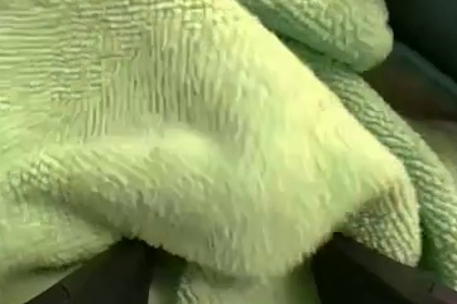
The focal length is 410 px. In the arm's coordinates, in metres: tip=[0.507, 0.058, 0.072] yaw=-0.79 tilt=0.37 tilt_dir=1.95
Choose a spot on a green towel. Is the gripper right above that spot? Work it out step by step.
Green towel: at (150, 128)
Where the gripper would land: (239, 245)
Offset right in the image ≈ -0.015 m
Offset up in the image ≈ 0.032 m
Image right, in the arm's axes = (cos(yaw), sin(yaw)) = (cos(-0.79), sin(-0.79)) = (0.704, -0.710)
Image up, in the arm's axes = (-sin(yaw), cos(yaw)) = (0.710, 0.704)
Move = offset right * image right + offset up * image up = -0.015 * (0.704, -0.710) + 0.032 * (0.710, 0.704) = (0.012, 0.033) m
Goal = tip + move = (0.507, 0.058) + (0.012, 0.033) = (0.519, 0.091) m
Distance to move = sqrt(0.012^2 + 0.033^2) = 0.035 m
Lined up (within 0.02 m)? 0.035 >= 0.02, so no
